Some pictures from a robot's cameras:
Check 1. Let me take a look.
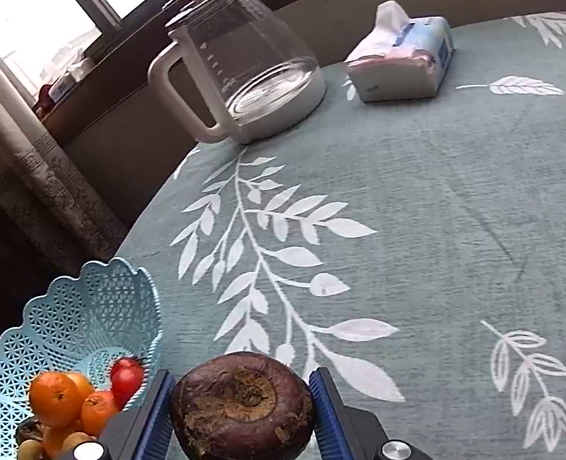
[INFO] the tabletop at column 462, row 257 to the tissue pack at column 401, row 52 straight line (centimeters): 23
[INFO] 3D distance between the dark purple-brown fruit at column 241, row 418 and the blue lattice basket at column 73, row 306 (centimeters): 30
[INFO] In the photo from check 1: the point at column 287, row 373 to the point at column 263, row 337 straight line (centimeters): 14
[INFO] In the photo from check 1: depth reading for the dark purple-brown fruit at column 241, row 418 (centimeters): 9
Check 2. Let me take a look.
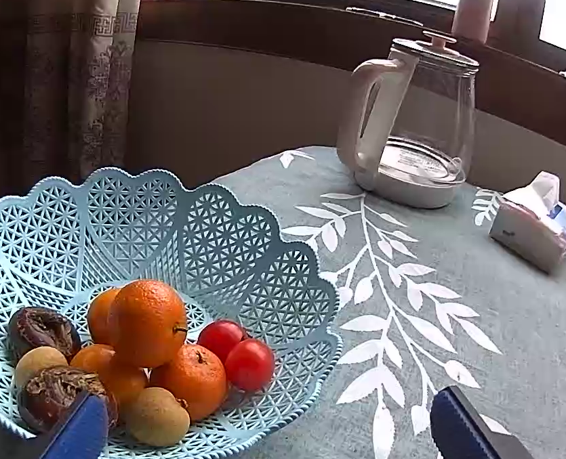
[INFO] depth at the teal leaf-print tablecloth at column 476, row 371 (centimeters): 26
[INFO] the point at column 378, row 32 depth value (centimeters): 68
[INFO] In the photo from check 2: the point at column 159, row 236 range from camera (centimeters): 29
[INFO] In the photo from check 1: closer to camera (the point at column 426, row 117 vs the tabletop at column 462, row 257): tabletop at column 462, row 257
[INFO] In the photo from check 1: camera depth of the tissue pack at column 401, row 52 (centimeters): 34
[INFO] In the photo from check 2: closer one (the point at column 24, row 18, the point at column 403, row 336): point at column 403, row 336
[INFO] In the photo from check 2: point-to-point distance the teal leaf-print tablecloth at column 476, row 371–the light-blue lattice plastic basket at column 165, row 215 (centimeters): 25
